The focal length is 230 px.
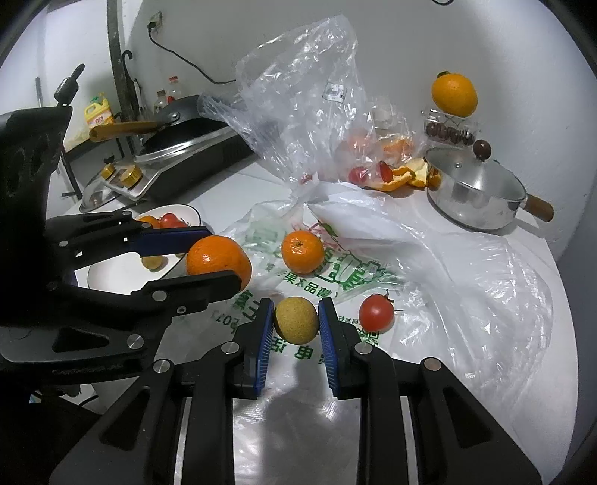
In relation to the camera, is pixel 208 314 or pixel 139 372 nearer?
pixel 139 372

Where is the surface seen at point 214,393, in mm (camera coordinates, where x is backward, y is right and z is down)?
(-56, -25, 45)

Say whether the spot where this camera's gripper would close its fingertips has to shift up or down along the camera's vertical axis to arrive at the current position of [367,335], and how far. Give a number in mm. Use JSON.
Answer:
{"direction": "down", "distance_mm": 36}

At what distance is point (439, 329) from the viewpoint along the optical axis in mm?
144

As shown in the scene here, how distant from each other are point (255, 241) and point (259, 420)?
0.176 metres

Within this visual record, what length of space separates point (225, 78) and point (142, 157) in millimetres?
425

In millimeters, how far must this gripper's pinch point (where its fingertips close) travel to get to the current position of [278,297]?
78

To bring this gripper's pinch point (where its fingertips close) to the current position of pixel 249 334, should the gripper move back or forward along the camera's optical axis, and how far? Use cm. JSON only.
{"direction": "back", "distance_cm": 3.9}

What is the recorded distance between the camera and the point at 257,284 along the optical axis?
0.713 feet

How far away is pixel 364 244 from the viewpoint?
0.190 metres

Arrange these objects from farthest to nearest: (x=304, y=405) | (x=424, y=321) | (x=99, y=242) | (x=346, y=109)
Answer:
1. (x=346, y=109)
2. (x=424, y=321)
3. (x=304, y=405)
4. (x=99, y=242)

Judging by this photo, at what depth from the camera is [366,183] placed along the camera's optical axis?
12.04 inches

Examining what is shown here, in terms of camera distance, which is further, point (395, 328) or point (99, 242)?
point (395, 328)

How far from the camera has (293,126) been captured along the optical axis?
0.305 meters

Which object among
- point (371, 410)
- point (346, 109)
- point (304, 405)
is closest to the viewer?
point (371, 410)

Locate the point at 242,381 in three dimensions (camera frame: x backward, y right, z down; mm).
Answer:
(-67, -18, 47)

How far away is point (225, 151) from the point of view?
0.422 metres

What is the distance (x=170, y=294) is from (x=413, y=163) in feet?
1.292

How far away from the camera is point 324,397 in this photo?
133 millimetres

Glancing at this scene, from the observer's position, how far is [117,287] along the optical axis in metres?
0.218

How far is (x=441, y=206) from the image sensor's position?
266 millimetres

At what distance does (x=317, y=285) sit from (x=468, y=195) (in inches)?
8.49

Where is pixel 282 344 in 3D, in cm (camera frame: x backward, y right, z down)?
(-16.9, -1.0, 7.9)

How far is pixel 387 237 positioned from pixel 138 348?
179 mm

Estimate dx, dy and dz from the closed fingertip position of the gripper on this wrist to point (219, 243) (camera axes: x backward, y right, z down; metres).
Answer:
(-0.007, -0.047, -0.037)

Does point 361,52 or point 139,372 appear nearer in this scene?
point 139,372

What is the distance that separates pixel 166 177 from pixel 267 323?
1.080 feet
